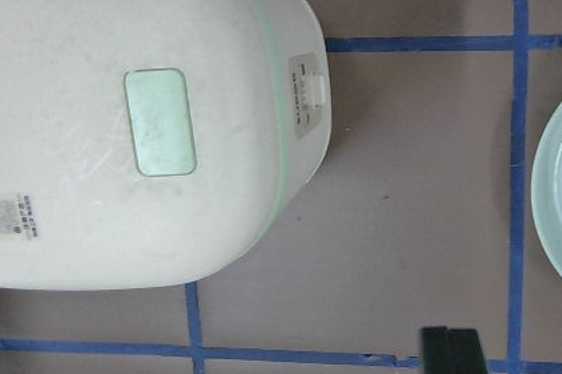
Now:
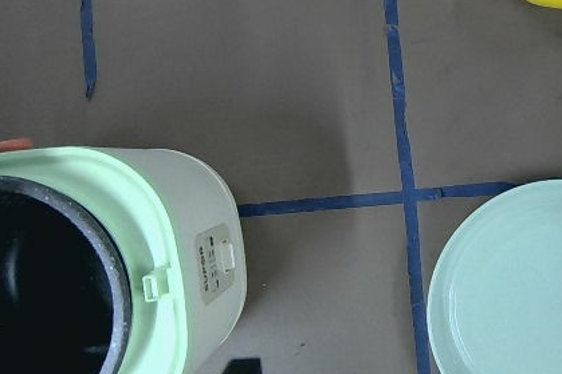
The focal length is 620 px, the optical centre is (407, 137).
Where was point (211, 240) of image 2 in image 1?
[302, 68]
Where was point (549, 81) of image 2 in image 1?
out of view
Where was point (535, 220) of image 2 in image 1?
out of view
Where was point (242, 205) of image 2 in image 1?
[328, 38]
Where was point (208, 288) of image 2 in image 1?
[300, 122]
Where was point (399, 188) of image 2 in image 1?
[509, 32]
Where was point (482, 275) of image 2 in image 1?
out of view
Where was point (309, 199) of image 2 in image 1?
[404, 37]
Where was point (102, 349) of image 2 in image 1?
hidden
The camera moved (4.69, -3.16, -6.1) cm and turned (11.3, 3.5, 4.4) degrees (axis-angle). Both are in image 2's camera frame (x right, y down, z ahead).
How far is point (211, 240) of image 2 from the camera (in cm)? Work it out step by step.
In image 1: (302, 68)
Lens distortion: small
Without the rotation = (302, 68) rotated by (-11.3, -3.5, -4.4) degrees = (262, 200)
Parallax in x = 262 − 211 = 51 px
Pixels from centre = 262 − 407 = -145 px
Depth = (focal length × move right − pixels from centre × move ahead) ÷ parallax = (620 × 4.69 − (-145) × (-6.1)) ÷ 51 = (2907.8 − 884.5) ÷ 51 = 2023.3 ÷ 51 = 39.7 cm
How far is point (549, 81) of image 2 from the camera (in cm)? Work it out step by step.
In image 1: out of view, so can't triangulate
Depth ≈ 48.2 cm
